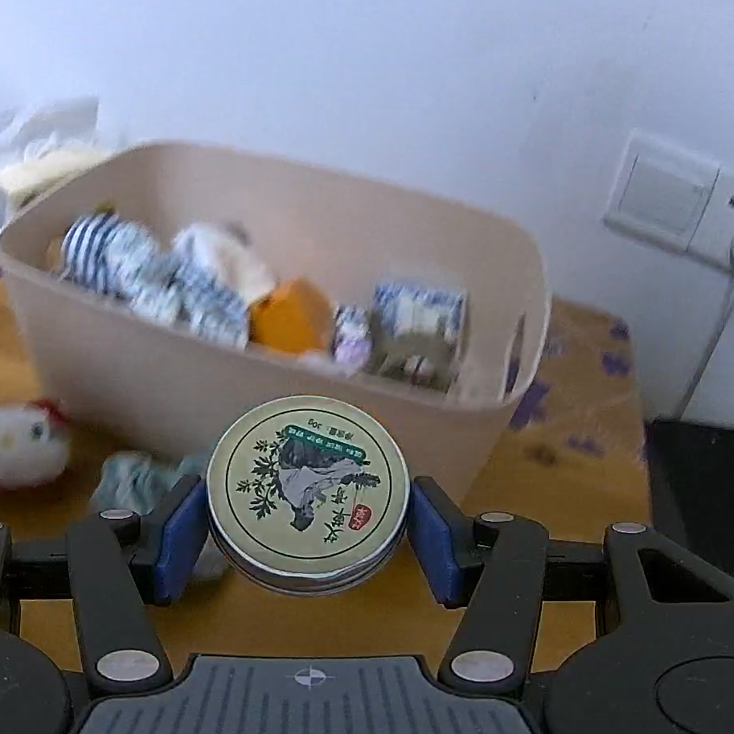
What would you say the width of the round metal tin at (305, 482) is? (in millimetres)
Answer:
Probably around 42 mm.
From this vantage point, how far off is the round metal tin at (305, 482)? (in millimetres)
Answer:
I'd estimate 127 mm.
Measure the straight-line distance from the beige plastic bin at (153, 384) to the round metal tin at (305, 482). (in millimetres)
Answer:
The distance is about 173 mm.
